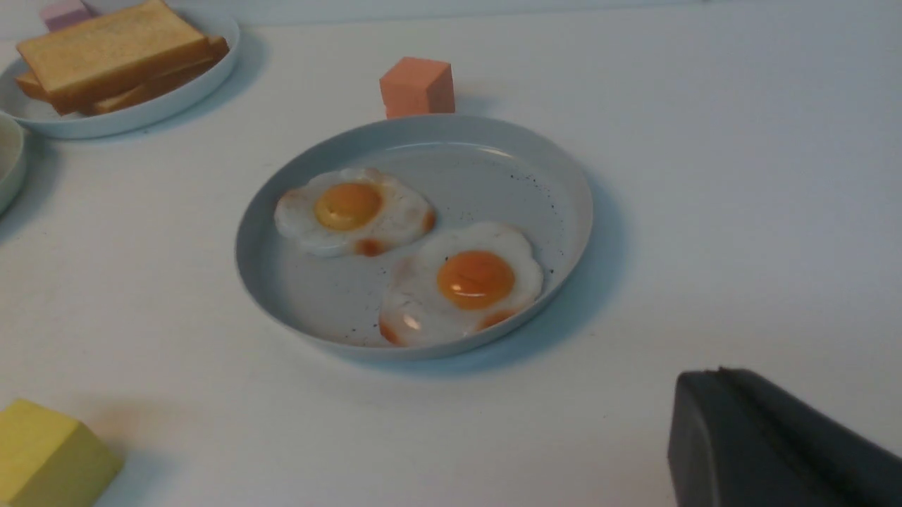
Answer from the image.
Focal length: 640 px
Input: To set a sponge in the opposite half of the image from the yellow block at x=60, y=467, should the robot put it in the left or right half?
Output: Right
Input: If a depth map placed the yellow block at x=60, y=467 at the distance where the orange block at x=418, y=82 really is, would the mapped distance for the yellow block at x=60, y=467 be too low or too high?
Output: Too high
Input: If fog creeps into the image from the bottom edge, which of the yellow block at x=60, y=467 or the orange block at x=418, y=82 is swallowed first?
Output: The yellow block
Input: Wiping the photo from its left edge toward its right edge, which gets reached sooner, the orange block at x=418, y=82 or the yellow block at x=60, y=467?
Output: The yellow block
